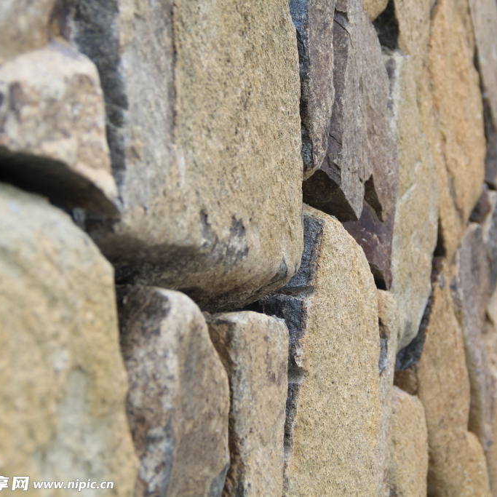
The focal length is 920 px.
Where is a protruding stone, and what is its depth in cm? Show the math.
Pixel: (412, 201)
Opposite edges: (407, 56), (409, 342)
Size in the image = sqrt((409 - 407)**2 + (342 - 56)**2) = 286 px
True size ~ 32.0 cm
Distance from the camera = focal length * true size / size in the image = 920 * 32.0 / 286 = 102.9 cm
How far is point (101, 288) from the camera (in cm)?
58.6
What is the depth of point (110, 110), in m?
0.601
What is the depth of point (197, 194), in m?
0.648
